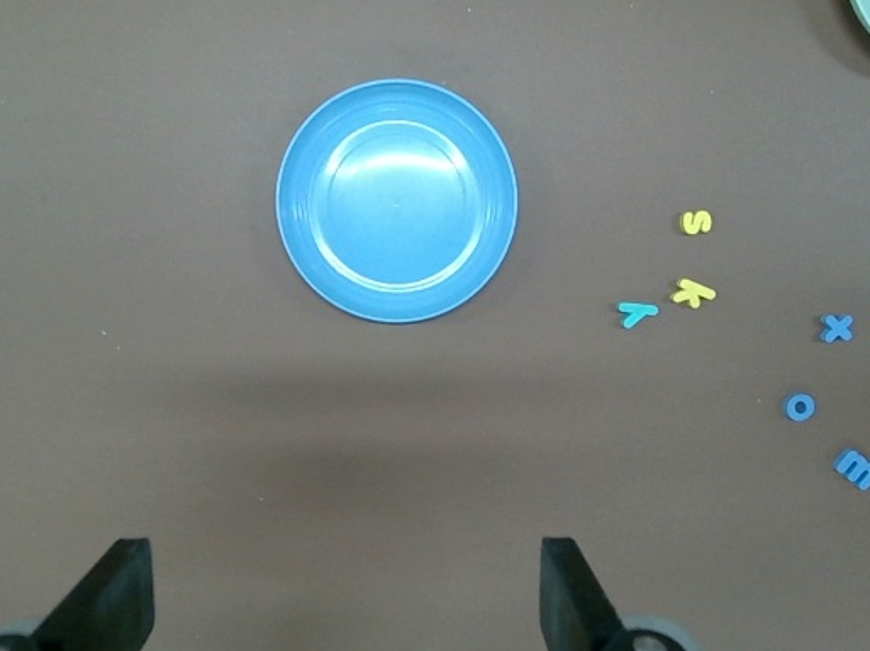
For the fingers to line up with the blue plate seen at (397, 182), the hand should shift 1.6 centimeters right.
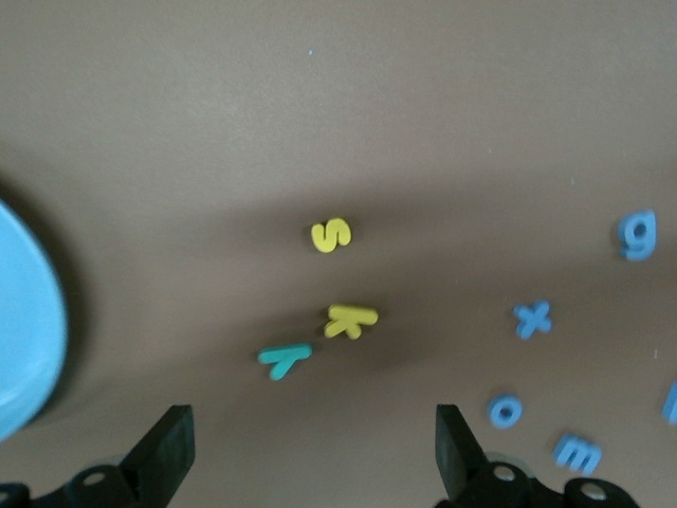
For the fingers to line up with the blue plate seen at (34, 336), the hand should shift 18.2 centimeters left.
